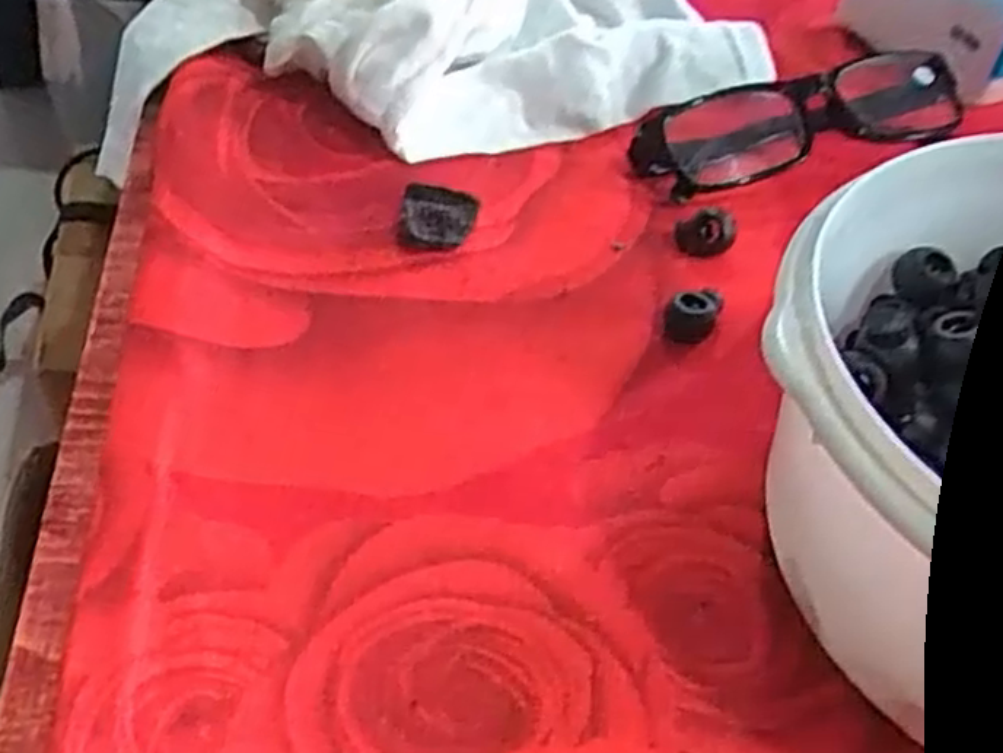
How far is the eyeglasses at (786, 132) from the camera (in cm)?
38.6
